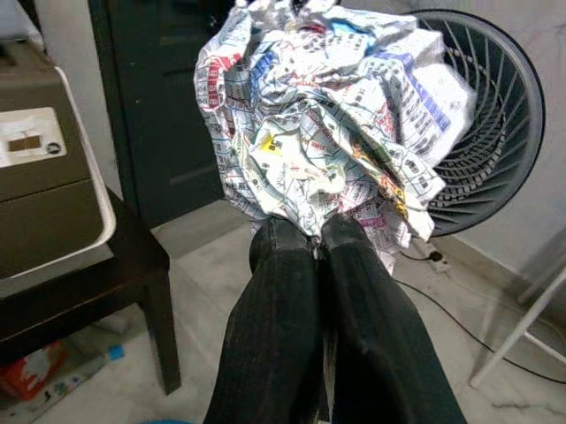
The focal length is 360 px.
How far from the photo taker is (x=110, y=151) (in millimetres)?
920

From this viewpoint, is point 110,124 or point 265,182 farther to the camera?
point 110,124

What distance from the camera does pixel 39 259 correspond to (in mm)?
393

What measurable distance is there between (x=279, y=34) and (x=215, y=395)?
9.8 centimetres

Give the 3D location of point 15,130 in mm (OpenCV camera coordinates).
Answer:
(-253, -75, 342)

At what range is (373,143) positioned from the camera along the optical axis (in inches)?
3.66

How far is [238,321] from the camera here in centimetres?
6.4

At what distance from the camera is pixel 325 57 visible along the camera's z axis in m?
0.107

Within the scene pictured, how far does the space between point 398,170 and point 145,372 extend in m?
0.896

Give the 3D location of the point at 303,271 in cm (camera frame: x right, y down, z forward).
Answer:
(0.4, 1.2, 6.9)

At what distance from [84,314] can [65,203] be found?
0.187 metres

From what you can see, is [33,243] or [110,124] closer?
[33,243]

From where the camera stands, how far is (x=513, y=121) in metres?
0.361

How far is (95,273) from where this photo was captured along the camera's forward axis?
51.4 cm

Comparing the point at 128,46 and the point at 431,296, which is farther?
the point at 431,296

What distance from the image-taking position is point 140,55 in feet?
2.826

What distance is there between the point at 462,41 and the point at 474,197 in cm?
16.4
